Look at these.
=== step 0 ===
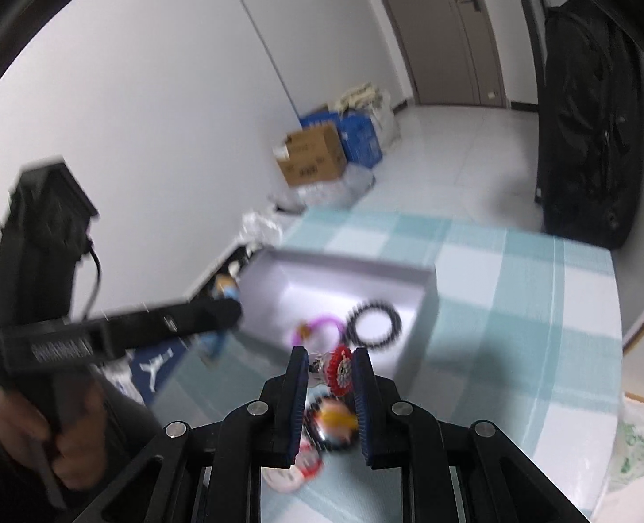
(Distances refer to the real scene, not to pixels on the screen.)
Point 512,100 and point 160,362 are 2776mm apart.
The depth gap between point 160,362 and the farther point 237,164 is 344mm.
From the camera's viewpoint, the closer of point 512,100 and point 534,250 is point 534,250.
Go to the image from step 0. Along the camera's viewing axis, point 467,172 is 1112mm out.
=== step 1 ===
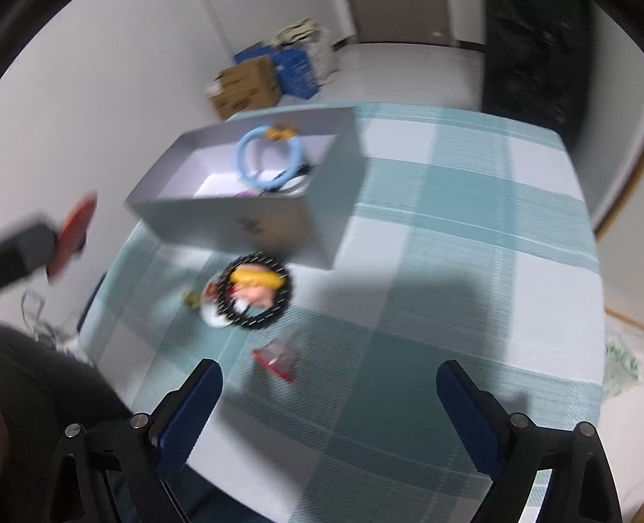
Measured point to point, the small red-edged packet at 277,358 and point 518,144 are 276mm apart.
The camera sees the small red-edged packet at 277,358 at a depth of 146mm.
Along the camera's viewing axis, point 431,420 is 107mm out.
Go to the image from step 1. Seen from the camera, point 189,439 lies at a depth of 69mm.
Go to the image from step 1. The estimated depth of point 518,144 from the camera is 194mm.
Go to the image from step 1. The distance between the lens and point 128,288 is 218mm.
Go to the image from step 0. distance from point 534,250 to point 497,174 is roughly 1061mm
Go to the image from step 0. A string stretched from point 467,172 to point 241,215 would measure 1064mm.
